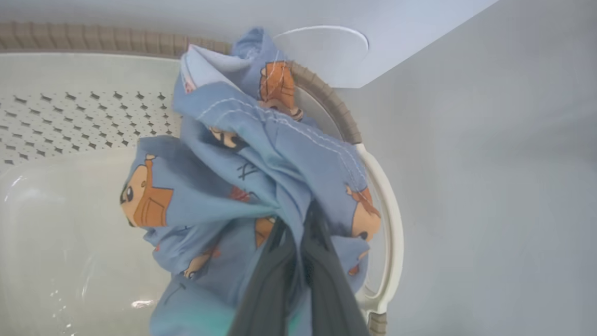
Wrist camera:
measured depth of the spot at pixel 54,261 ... 21.3 cm.
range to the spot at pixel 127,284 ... 22.9 cm.
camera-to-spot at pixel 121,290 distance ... 22.7 cm.
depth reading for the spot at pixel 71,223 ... 22.1 cm.
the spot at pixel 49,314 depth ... 20.4 cm.
